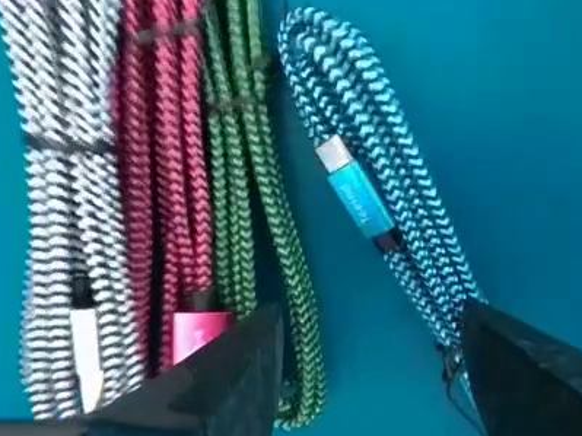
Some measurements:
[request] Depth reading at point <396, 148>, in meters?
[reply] About 0.11 metres.
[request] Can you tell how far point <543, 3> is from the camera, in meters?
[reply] About 0.11 metres.
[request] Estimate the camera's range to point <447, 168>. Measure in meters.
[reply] About 0.12 metres.
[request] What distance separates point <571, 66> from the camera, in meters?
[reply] About 0.11 metres.
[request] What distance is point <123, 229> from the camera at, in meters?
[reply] About 0.11 metres.
